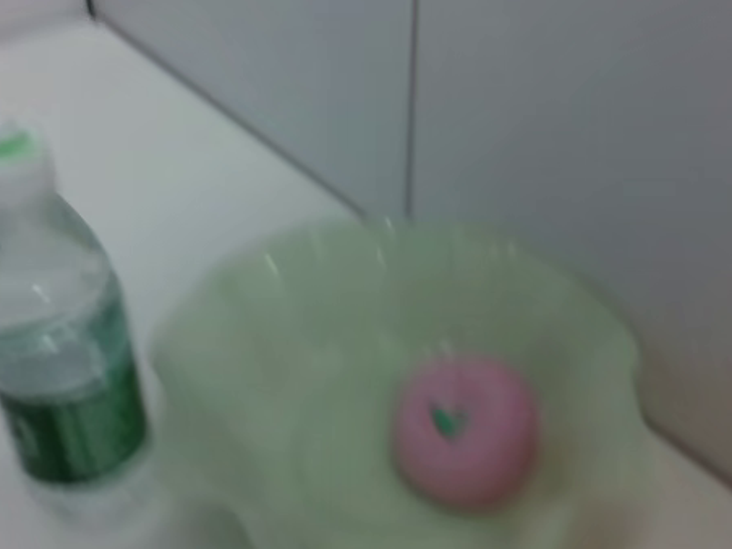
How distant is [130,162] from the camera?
2.123ft

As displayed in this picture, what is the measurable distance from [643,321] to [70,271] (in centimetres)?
25.2

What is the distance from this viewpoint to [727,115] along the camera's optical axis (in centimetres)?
37.1

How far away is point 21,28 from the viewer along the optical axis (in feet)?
2.576

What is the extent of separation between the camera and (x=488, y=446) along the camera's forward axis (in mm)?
415

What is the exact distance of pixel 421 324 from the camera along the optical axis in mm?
504

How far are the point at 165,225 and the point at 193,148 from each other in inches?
3.35

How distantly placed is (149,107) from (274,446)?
334 mm

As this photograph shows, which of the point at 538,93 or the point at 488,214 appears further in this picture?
the point at 488,214

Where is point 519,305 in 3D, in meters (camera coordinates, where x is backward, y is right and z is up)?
(-0.482, 0.075, -0.015)

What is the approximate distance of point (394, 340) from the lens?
0.504 meters

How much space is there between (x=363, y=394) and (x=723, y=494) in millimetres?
169

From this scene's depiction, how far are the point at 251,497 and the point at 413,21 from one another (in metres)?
0.242

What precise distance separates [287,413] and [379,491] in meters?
0.062

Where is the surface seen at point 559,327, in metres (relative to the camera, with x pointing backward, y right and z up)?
(-0.464, 0.090, -0.025)

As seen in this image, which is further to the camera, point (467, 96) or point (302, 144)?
point (302, 144)

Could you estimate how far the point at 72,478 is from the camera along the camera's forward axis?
1.327 ft

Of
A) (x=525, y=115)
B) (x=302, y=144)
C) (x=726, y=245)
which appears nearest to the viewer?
(x=726, y=245)

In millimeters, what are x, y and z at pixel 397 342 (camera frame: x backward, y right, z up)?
(-504, 16, -35)

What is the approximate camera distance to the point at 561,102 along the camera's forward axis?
1.421ft

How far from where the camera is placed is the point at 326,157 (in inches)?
24.04

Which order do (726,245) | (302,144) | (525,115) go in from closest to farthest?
(726,245) → (525,115) → (302,144)
